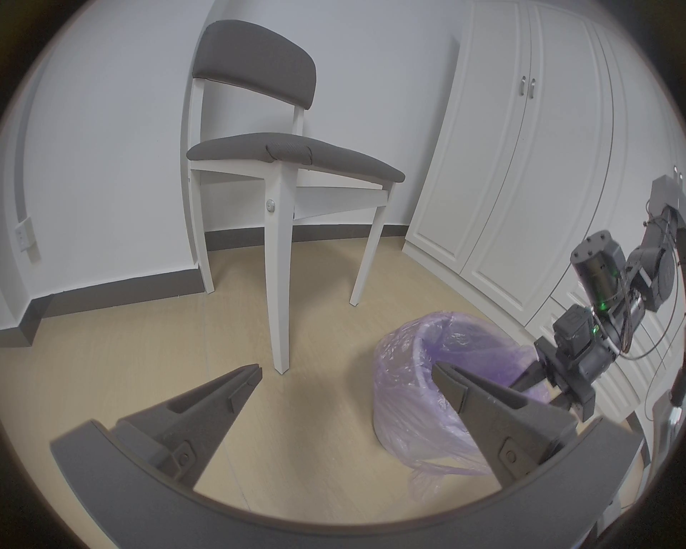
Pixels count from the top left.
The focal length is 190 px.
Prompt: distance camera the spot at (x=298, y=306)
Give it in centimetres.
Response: The camera is 57.6 centimetres from the spot at (x=298, y=306).

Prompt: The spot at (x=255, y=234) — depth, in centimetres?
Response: It's 79.5 centimetres away.

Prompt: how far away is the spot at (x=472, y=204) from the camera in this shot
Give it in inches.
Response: The depth is 28.3 inches.

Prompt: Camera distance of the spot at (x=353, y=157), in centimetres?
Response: 20.0 centimetres or so.

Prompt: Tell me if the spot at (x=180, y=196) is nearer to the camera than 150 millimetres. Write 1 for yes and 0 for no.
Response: 0

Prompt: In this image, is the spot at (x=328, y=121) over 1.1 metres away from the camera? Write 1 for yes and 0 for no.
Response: 0

